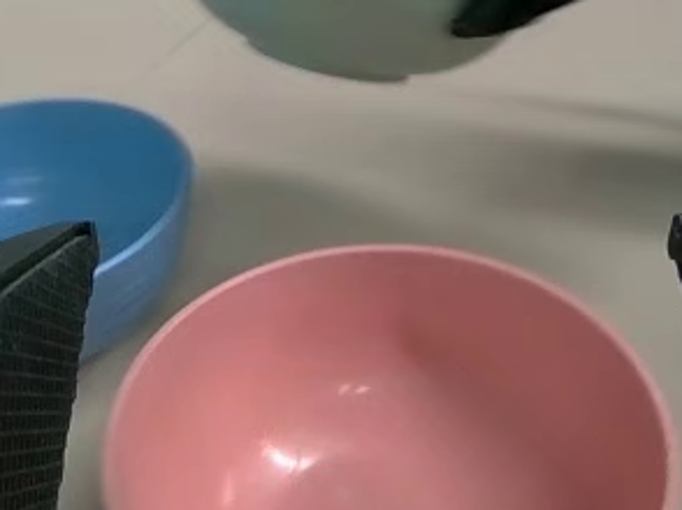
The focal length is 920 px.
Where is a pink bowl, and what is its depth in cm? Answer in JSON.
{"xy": [390, 474], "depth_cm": 26.6}
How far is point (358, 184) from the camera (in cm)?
39.2
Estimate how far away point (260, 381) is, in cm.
27.3
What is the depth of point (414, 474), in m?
0.266
